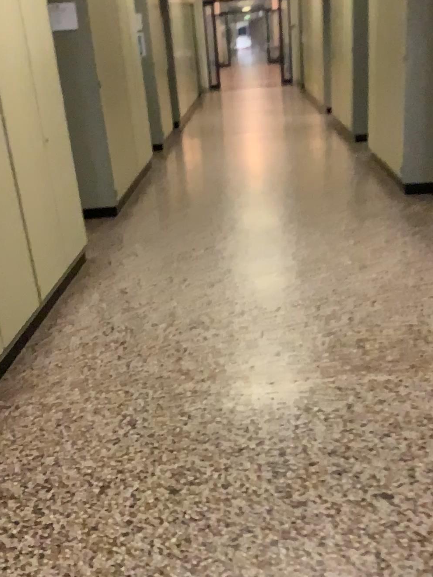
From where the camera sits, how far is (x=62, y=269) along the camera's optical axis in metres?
4.52

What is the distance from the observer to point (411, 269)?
435 centimetres

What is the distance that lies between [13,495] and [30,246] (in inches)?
67.3

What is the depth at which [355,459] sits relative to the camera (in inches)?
97.7

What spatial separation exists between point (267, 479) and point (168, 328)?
1543 mm

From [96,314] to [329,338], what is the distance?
144 centimetres

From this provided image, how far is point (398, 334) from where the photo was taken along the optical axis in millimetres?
3454

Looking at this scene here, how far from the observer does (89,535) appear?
221 cm

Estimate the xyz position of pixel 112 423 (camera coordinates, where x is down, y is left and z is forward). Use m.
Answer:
(0.57, 0.44, 2.87)

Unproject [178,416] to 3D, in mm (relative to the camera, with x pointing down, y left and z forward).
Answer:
(541, 162, 2877)

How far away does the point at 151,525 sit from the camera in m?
2.23

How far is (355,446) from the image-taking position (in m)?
2.56

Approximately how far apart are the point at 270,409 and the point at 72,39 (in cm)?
336

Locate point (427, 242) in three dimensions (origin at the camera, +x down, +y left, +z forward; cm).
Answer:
(-32, -148, 479)

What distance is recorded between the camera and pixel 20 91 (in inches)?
152

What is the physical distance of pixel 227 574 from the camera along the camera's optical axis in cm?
199
